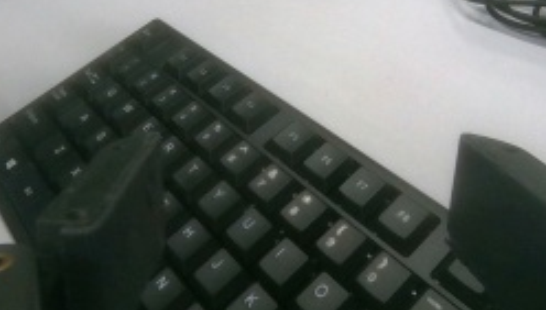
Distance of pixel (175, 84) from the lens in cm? 24.1 centimetres
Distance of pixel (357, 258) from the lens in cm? 16.6 centimetres
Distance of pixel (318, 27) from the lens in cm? 28.2 centimetres
